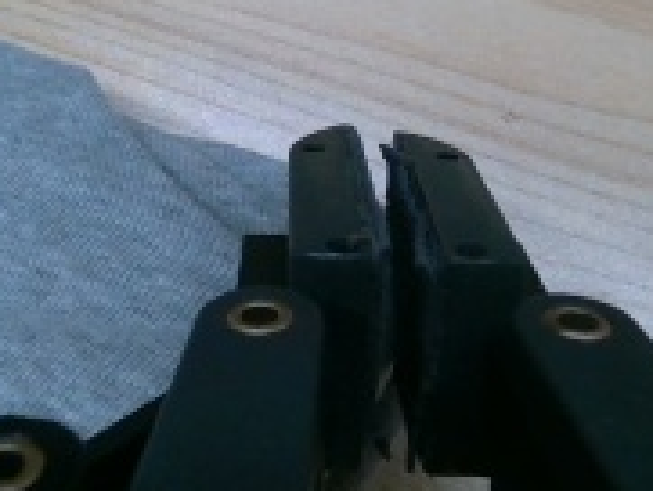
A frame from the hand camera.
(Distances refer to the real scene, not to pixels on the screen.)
How long would a straight line from the spot at pixel <550, 265> to the spot at pixel <506, 301> be? Roughly is fine. Say it as you would aloud. Answer: two inches
If I'm looking through this camera, how far away is the spot at pixel <232, 95>? Roughly is fine. Say it as you would aloud. Answer: six inches
Between the spot at pixel <304, 333> and the spot at pixel <218, 55>, which is at greater depth? Answer: the spot at pixel <218, 55>
